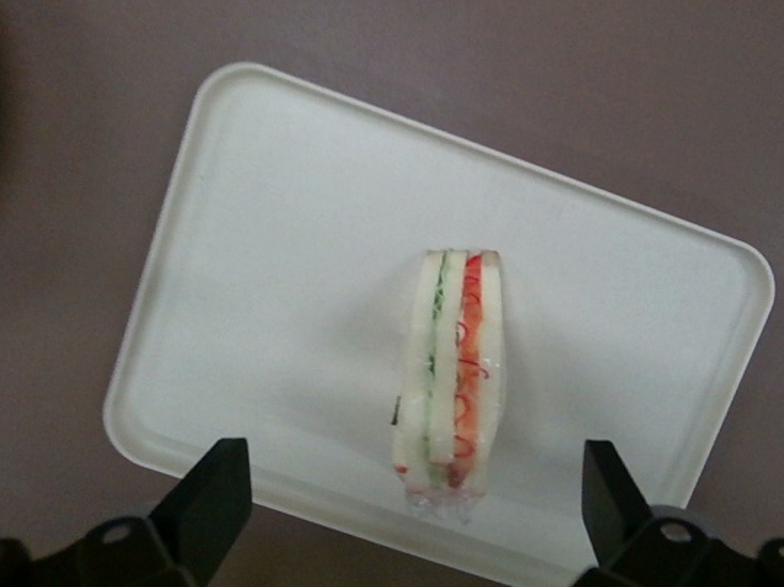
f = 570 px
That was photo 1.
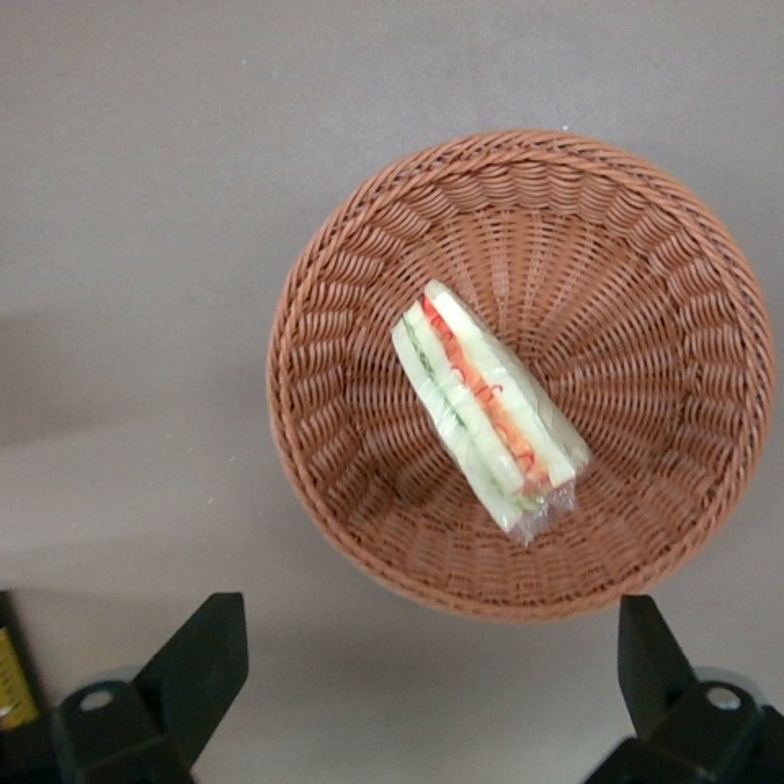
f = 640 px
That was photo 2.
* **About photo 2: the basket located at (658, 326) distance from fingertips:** 27.6 centimetres
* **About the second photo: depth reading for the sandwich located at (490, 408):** 32.4 centimetres
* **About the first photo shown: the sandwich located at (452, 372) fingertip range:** 15.2 centimetres
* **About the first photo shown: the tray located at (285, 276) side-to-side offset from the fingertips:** left by 10.1 centimetres
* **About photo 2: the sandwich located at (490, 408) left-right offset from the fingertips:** right by 1.6 centimetres
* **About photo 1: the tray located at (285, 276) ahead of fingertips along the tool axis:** 20.3 centimetres
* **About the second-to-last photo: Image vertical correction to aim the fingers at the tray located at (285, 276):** up
